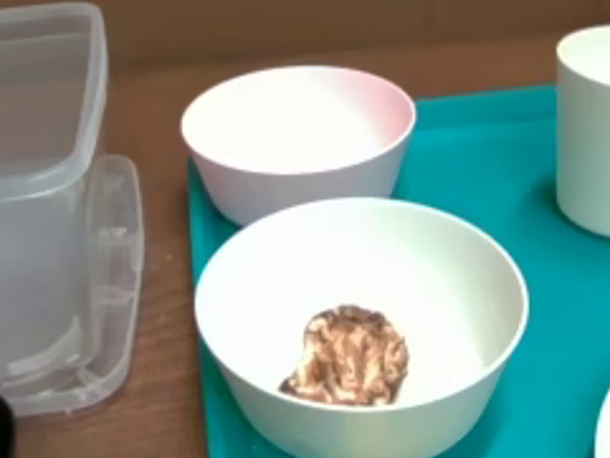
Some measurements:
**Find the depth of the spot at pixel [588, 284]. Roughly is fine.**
38 cm

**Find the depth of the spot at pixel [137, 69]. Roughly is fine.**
61 cm

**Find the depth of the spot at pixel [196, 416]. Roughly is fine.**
32 cm

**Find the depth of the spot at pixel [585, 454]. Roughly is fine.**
30 cm

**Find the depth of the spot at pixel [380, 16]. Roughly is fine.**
61 cm

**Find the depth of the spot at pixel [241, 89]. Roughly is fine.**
46 cm

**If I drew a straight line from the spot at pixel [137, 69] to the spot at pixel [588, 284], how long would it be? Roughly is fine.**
37 cm

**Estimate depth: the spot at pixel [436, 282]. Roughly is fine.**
34 cm

